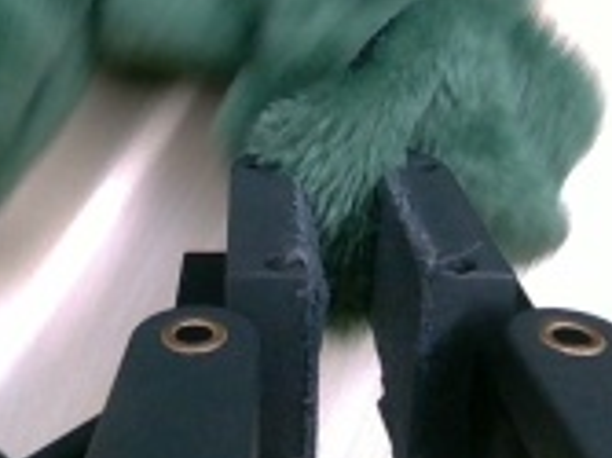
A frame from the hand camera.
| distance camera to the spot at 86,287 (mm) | 153 |
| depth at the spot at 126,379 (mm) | 67 |
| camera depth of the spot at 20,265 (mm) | 152 |
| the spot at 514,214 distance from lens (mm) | 120 |
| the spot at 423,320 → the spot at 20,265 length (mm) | 97 |
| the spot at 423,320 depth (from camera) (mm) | 82 |
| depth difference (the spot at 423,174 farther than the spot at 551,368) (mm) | 33 |
